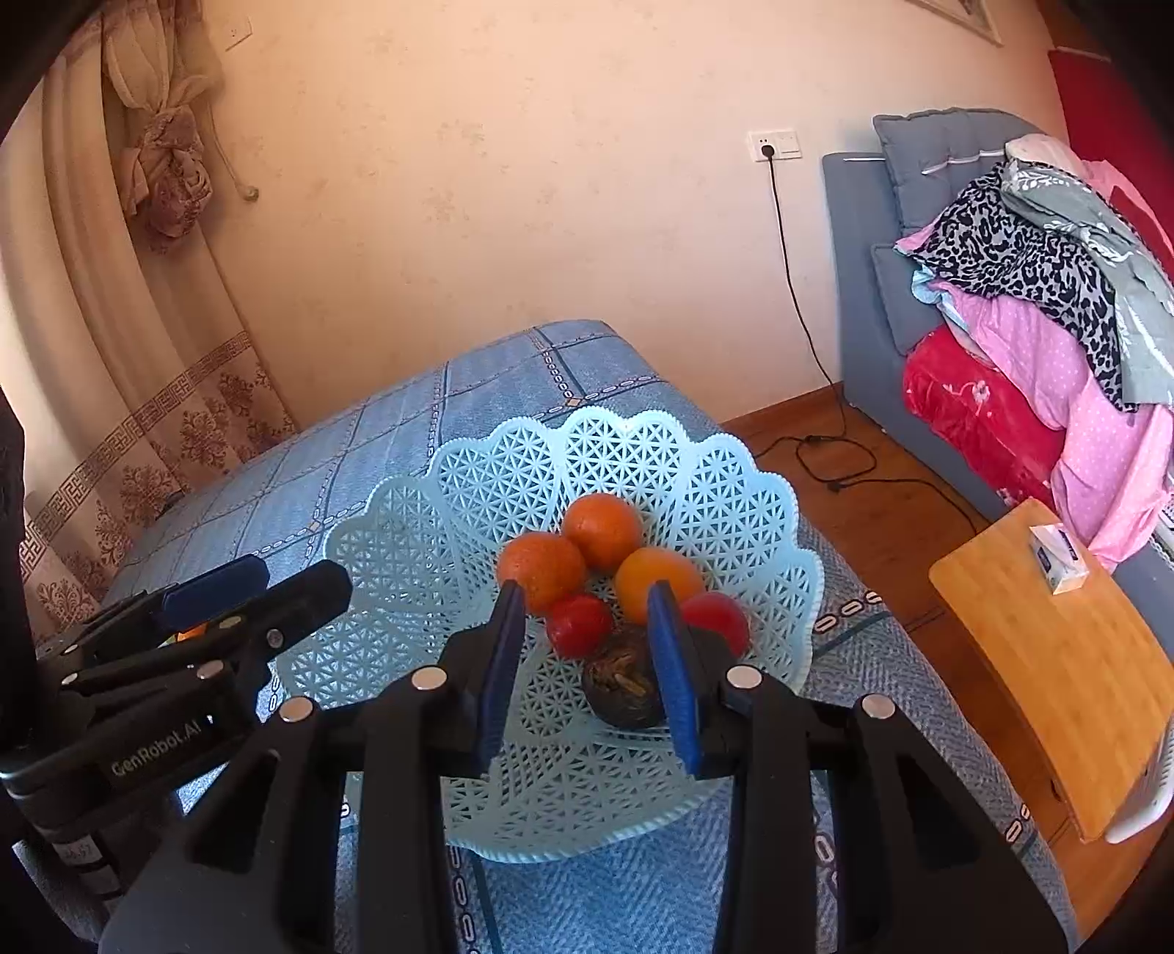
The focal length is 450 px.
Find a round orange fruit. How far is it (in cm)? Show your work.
Location: (654, 564)
Edge pixels: (617, 600), (688, 560)
Size in pixels = √((688 − 617)² + (600 − 560)²) = 81 px
Physical size ≈ 3.3 cm
Depth = focal length × physical size ÷ size in pixels = 450 × 3.3 ÷ 81 = 18.3 cm
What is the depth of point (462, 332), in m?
1.104
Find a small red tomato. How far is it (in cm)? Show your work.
Location: (577, 621)
Edge pixels: (548, 636), (611, 615)
Size in pixels = √((611 − 548)² + (636 − 615)²) = 66 px
Physical size ≈ 2.7 cm
Depth = focal length × physical size ÷ size in pixels = 450 × 2.7 ÷ 66 = 18.4 cm
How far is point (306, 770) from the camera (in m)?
0.050
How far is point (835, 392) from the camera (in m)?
1.414
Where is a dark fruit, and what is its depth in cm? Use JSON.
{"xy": [621, 690], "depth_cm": 14.0}
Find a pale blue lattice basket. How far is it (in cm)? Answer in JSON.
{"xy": [569, 787], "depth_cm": 12.6}
